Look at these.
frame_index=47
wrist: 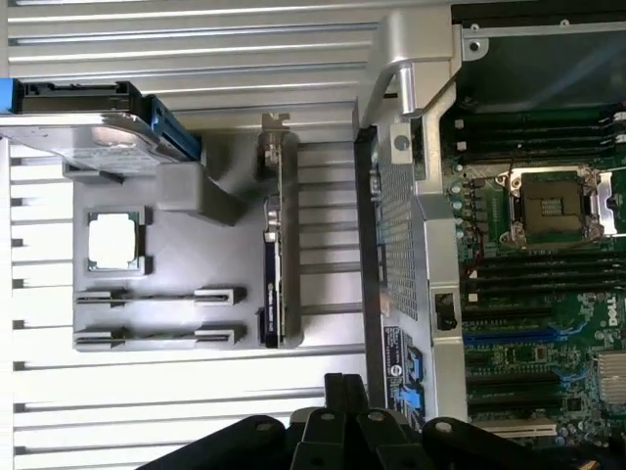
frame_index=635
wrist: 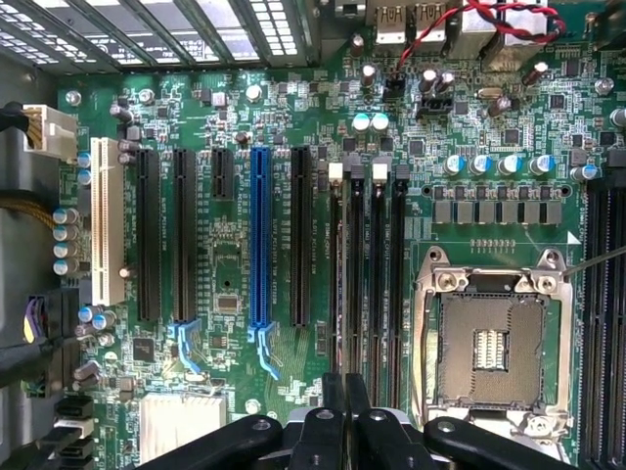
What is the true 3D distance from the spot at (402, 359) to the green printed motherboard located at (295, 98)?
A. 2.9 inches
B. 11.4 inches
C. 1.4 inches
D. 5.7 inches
D.
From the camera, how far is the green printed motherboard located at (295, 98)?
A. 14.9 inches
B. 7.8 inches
B.
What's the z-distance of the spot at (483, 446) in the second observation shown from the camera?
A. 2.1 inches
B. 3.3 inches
B.
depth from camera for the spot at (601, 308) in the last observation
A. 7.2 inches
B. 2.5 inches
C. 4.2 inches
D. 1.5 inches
A.
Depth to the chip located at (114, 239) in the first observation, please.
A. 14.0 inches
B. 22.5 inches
A.
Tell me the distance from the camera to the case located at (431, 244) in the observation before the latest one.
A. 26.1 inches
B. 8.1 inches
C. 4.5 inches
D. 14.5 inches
B.
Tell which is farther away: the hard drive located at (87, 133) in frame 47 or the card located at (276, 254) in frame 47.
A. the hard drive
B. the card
B.
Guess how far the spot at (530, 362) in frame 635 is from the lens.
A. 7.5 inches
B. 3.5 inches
A.
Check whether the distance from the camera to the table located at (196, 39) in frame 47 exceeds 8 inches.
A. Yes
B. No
A.
